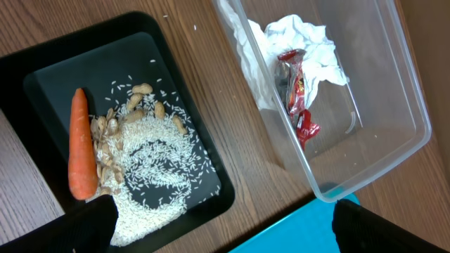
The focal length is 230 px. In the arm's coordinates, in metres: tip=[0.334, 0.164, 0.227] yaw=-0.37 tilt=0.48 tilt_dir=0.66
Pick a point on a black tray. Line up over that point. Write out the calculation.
Black tray: pixel (35, 115)
Where the gripper would land: (182, 143)
Offset right in the picture ≈ -0.178 m
Offset up in the picture ≈ 0.038 m
Picture right, in the arm's axes = (cos(yaw), sin(yaw)) = (cos(-0.37), sin(-0.37)) = (0.932, -0.362)
Picture up, in the arm's axes = (-sin(yaw), cos(yaw)) = (0.362, 0.932)
Move = offset right × picture right + offset up × picture up = -0.178 × (0.932, -0.362) + 0.038 × (0.362, 0.932) = (-0.152, 0.100) m
New position = tip + move = (0.334, 0.164) + (-0.152, 0.100) = (0.182, 0.264) m
Distance to move = √((-0.152)² + 0.100²) = 0.182 m
Lined up already (within 0.02 m)? 0.182 ≥ 0.02, so no
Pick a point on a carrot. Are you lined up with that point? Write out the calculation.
Carrot: pixel (83, 179)
Where the gripper would land: (182, 143)
Offset right in the picture ≈ -0.119 m
Offset up in the picture ≈ -0.037 m
Picture right, in the arm's axes = (cos(yaw), sin(yaw)) = (cos(-0.37), sin(-0.37)) = (0.932, -0.362)
Picture up, in the arm's axes = (-sin(yaw), cos(yaw)) = (0.362, 0.932)
Move = offset right × picture right + offset up × picture up = -0.119 × (0.932, -0.362) + (-0.037) × (0.362, 0.932) = (-0.124, 0.009) m
New position = tip + move = (0.334, 0.164) + (-0.124, 0.009) = (0.210, 0.173) m
Distance to move = √((-0.124)² + 0.009²) = 0.124 m
Lined up (within 0.02 m)? 0.124 ≥ 0.02, so no
